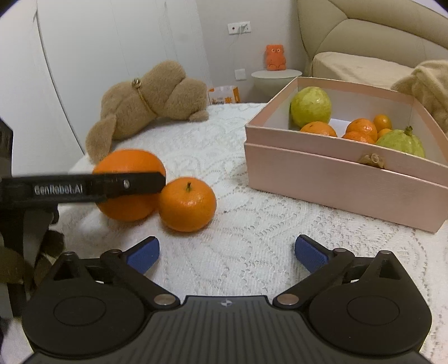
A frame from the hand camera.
Q: Would it be false to say the orange toy is to the left of the brown plush bear from the camera's view?
[A] yes [B] no
A: [A]
Q: Which would a tape measure from the camera show a bigger reading for, the orange toy or the smaller mandarin near (x=186, y=209)?
[A] the orange toy [B] the smaller mandarin
A: [A]
Q: Flicking between left and right images of a stereo camera here, which would appear to jump less: the smaller mandarin near (x=186, y=209) or the orange toy?
[A] the orange toy [B] the smaller mandarin
A: [A]
Q: Tallying items from right to left across the image, does the large orange near (x=126, y=209) get tallied before the orange toy?
[A] yes [B] no
A: [B]
Q: Is there more horizontal room between the pink box near (x=336, y=179) and the right edge of the photo than between it and the left edge?
[A] no [B] yes
A: [A]
Q: With only the camera's flash lighting them and equally reflective surfaces, which should I tell someone will look dimmer, the large orange near (x=126, y=209) or the brown plush bear?
[A] the brown plush bear [B] the large orange
A: [A]
